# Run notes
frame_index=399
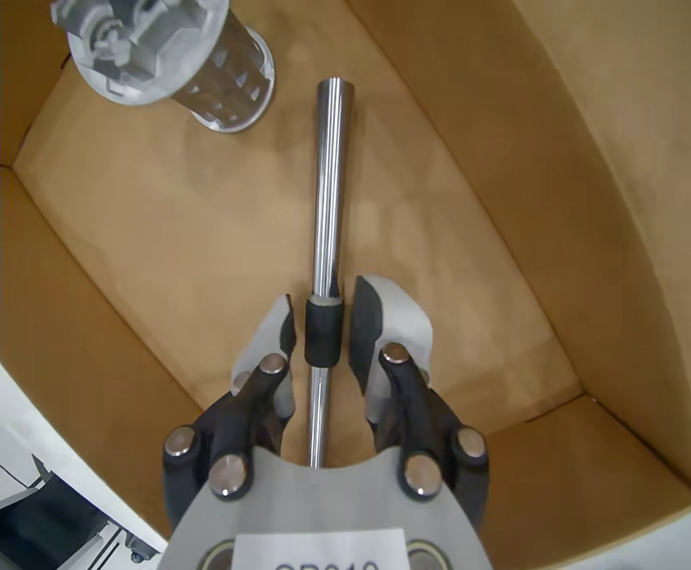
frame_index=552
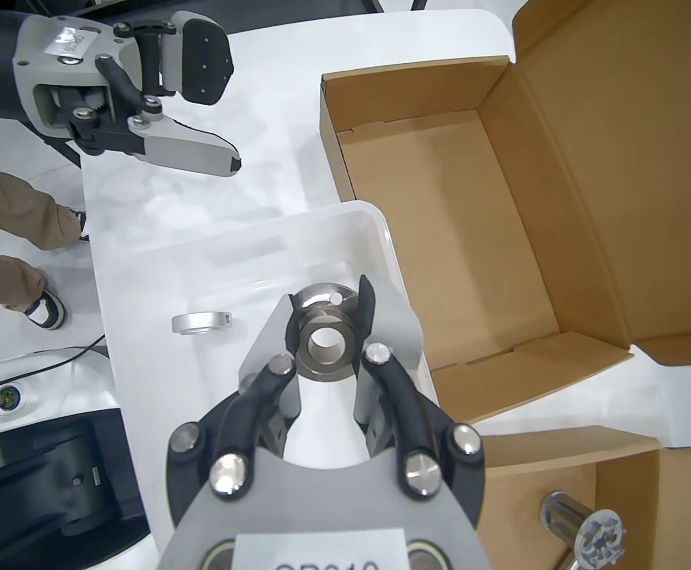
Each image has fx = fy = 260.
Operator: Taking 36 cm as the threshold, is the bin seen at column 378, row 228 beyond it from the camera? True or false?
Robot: false
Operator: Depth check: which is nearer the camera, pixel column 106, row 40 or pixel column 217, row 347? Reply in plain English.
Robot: Comparing how far pixel column 106, row 40 and pixel column 217, row 347 are from the camera, the nearer is pixel column 106, row 40.
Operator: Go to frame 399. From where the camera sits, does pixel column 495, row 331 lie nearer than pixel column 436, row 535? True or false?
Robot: false
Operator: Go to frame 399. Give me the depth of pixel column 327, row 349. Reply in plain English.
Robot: In camera coordinates, pixel column 327, row 349 has a depth of 13 cm.
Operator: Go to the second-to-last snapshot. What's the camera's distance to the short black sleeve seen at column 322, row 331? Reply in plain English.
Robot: The short black sleeve seen at column 322, row 331 is at a depth of 12 cm.
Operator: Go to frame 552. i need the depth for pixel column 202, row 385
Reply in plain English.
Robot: Pixel column 202, row 385 appears at a camera distance of 24 cm.
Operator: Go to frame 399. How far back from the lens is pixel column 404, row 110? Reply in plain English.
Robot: Pixel column 404, row 110 has a depth from the camera of 12 cm.
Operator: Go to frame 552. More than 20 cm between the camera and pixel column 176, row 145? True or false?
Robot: false
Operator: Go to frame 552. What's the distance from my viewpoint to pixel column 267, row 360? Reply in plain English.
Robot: The distance from the camera to pixel column 267, row 360 is 9 cm.
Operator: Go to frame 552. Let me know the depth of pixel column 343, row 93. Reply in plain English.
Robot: Pixel column 343, row 93 is at a depth of 24 cm.
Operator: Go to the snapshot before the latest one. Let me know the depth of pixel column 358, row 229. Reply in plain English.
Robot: Pixel column 358, row 229 lies at roughly 14 cm from the camera.
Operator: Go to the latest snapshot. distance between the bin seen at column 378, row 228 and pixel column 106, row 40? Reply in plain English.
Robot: Pixel column 106, row 40 lies at a distance from the bin seen at column 378, row 228 of about 20 cm.
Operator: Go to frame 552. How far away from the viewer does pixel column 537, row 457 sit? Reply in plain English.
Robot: The picture puts pixel column 537, row 457 at a depth of 20 cm.
